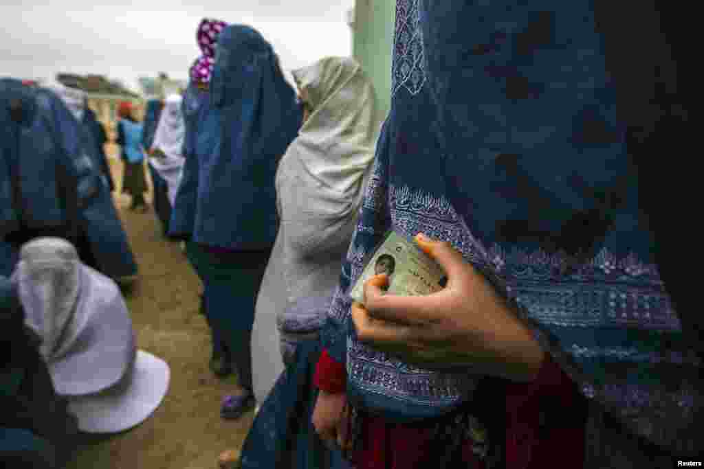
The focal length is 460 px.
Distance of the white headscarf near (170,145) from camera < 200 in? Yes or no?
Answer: yes
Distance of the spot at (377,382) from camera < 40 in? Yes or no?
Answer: yes
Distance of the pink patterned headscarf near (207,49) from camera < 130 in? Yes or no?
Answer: yes
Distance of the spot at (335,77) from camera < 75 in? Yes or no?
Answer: yes
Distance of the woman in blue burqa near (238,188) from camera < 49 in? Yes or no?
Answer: no
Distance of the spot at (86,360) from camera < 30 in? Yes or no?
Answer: no
